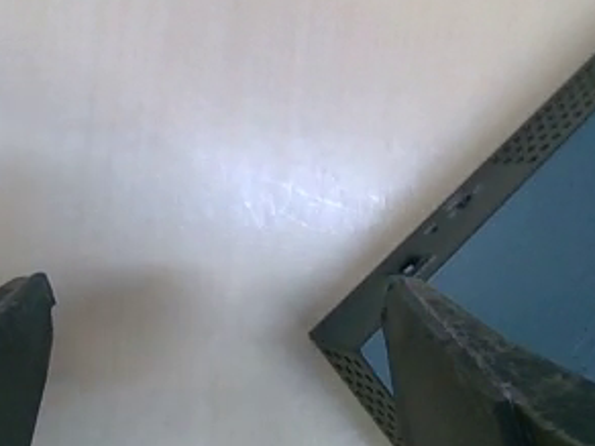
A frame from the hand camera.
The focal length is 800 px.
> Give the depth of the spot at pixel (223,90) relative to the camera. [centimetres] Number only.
19.7
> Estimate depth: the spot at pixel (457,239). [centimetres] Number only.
20.3
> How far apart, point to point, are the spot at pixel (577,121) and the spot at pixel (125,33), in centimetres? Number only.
12.1
